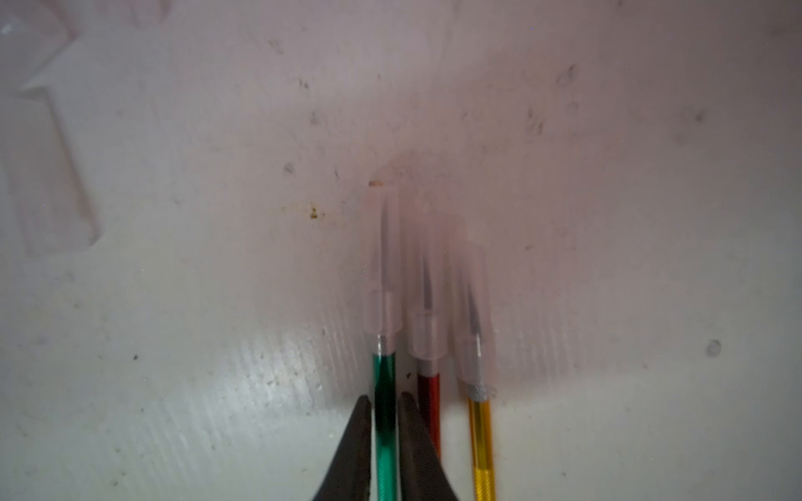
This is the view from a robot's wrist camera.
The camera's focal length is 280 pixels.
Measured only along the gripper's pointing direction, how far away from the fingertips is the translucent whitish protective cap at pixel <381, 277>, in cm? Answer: The along-axis distance from the fingertips to the translucent whitish protective cap at pixel <381, 277> works out to 1.8cm.
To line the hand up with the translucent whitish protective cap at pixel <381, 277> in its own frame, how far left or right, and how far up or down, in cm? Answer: In the end effector's frame, pointing the fingers straight at the translucent whitish protective cap at pixel <381, 277> calls for a shift of 0.3cm left and 3.8cm up.
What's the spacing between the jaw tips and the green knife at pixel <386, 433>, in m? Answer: The green knife at pixel <386, 433> lies roughly 0.007m from the fingertips.
